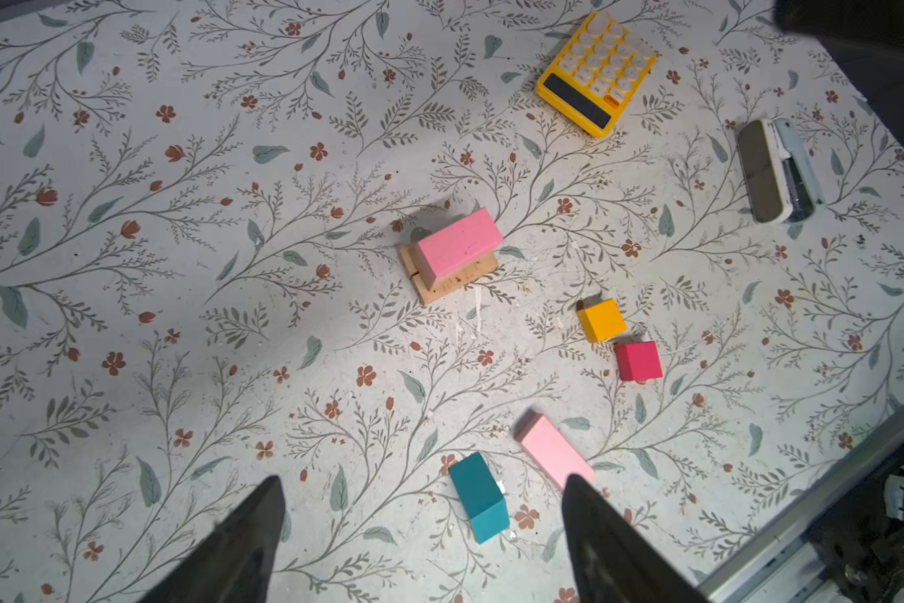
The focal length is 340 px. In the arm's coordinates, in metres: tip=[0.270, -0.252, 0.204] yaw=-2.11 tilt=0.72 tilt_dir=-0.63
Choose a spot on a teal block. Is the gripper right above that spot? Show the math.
Teal block: pixel (480, 496)
Where the gripper would land: (400, 429)
Gap right in the picture ≈ 0.061 m
Gap up in the picture ≈ -0.044 m
Picture right, in the arm's axes = (cos(yaw), sin(yaw)) = (cos(-2.11), sin(-2.11)) = (-0.513, -0.858)
Picture up, in the arm's axes = (-sin(yaw), cos(yaw)) = (0.858, -0.513)
Move = gap right × picture right + gap up × picture up = 0.061 × (-0.513, -0.858) + (-0.044) × (0.858, -0.513) = (-0.069, -0.030) m
New position = tip + move = (0.270, -0.252) + (-0.069, -0.030) = (0.201, -0.282) m
Distance to move = √((-0.069)² + (-0.030)²) = 0.075 m
Lined up (within 0.02 m)? 0.075 ≥ 0.02, so no
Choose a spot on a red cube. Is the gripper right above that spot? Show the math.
Red cube: pixel (637, 360)
Where the gripper would land: (400, 429)
Gap right in the picture ≈ 0.206 m
Gap up in the picture ≈ 0.052 m
Picture right, in the arm's axes = (cos(yaw), sin(yaw)) = (cos(-2.11), sin(-2.11)) = (-0.513, -0.858)
Picture up, in the arm's axes = (-sin(yaw), cos(yaw)) = (0.858, -0.513)
Move = gap right × picture right + gap up × picture up = 0.206 × (-0.513, -0.858) + 0.052 × (0.858, -0.513) = (-0.061, -0.203) m
New position = tip + move = (0.270, -0.252) + (-0.061, -0.203) = (0.209, -0.455) m
Distance to move = √((-0.061)² + (-0.203)²) = 0.212 m
Lined up (within 0.02 m)? 0.212 ≥ 0.02, so no
